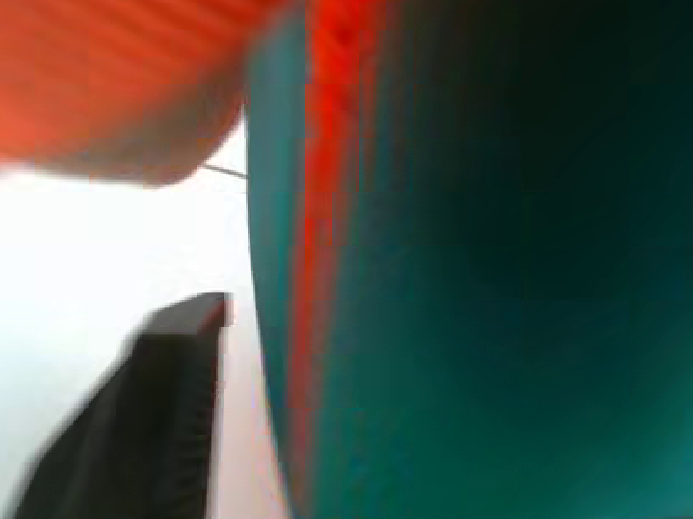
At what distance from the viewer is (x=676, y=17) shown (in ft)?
0.171

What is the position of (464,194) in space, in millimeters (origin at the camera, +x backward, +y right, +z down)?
(-61, 10, -6)

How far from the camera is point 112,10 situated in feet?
0.205

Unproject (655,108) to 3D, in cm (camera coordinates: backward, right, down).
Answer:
(-5.5, 2.5, -1.2)

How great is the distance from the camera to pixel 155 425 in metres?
0.066

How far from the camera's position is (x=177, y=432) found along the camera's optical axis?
0.067 meters

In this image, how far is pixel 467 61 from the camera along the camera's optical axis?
0.057 m

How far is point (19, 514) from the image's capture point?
0.060 meters

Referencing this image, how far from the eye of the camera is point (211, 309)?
0.300 feet

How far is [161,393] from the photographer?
0.069 m

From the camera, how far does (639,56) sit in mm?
54

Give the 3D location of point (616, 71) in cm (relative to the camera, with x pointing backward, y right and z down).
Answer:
(-5.5, 2.1, -1.5)
